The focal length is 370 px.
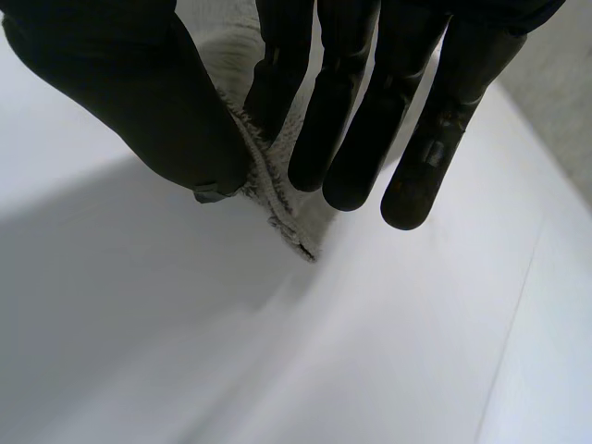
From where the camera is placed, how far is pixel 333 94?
0.434 feet

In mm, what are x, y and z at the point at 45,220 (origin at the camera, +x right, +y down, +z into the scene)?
(-94, 1, 137)

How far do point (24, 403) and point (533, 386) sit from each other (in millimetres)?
311

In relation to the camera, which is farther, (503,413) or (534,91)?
(534,91)

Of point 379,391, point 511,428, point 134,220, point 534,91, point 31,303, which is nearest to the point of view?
point 31,303

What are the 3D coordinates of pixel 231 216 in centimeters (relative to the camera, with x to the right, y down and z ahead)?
(-3.0, -0.1, 18.2)

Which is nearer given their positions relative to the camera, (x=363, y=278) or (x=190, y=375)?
(x=190, y=375)

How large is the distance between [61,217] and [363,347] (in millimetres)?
155

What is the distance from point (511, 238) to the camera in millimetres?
344

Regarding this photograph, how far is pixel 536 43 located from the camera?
0.497 metres

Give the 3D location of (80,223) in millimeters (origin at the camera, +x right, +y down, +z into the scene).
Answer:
(-84, 2, 143)

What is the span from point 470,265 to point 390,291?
0.327 ft

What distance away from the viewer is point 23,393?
114 mm

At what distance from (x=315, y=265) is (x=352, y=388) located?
0.064 m

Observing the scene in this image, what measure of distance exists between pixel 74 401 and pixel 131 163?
9.7cm

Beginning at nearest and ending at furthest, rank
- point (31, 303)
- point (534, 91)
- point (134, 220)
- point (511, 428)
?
point (31, 303) < point (134, 220) < point (511, 428) < point (534, 91)

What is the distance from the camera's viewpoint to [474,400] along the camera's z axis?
0.739ft

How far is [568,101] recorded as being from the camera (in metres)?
0.504

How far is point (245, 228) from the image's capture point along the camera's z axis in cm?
18.5

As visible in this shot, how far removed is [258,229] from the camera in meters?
0.188

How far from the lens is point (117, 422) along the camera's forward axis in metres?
0.125

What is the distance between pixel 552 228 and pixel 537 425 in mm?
253

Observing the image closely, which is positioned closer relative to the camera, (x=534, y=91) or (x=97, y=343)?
(x=97, y=343)
